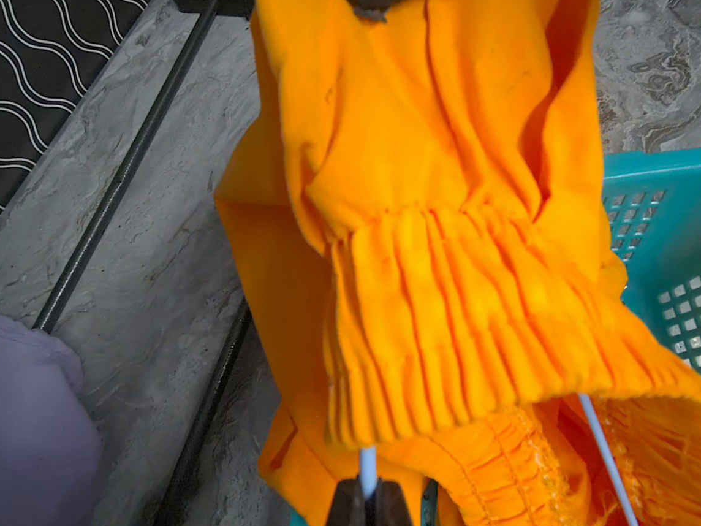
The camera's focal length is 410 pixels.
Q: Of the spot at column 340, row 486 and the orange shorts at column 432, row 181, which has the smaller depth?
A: the spot at column 340, row 486
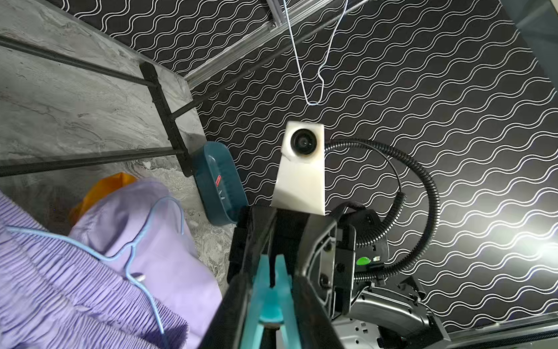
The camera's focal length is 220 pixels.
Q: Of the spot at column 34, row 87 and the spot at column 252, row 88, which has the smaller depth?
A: the spot at column 34, row 87
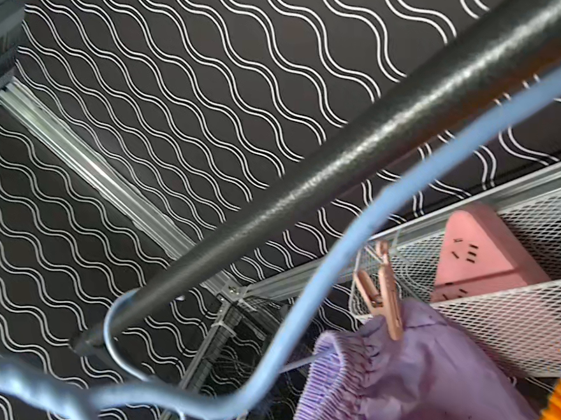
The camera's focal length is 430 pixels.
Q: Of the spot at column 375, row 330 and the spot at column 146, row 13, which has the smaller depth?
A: the spot at column 375, row 330
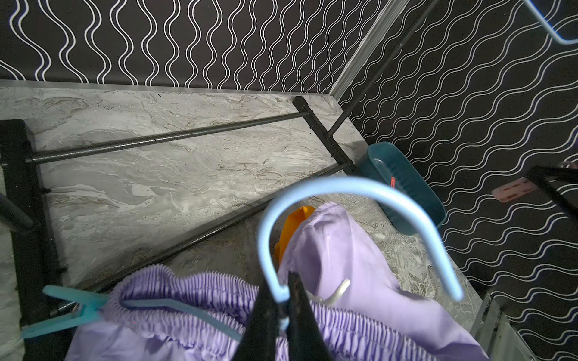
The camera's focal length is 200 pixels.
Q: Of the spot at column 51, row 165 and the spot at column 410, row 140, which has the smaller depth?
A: the spot at column 51, row 165
